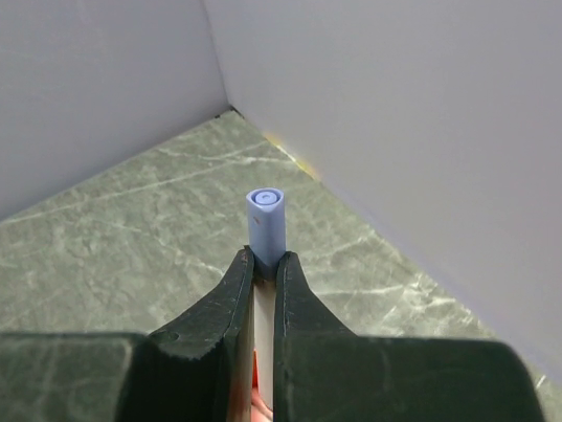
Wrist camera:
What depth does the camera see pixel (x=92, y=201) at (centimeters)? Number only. 56.3
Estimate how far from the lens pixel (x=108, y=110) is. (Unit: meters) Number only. 0.616
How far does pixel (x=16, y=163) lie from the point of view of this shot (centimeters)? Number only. 58.7
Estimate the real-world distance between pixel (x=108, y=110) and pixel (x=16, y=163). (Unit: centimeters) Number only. 15.0
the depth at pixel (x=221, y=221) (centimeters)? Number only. 48.8
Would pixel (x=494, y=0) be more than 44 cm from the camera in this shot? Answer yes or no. No.
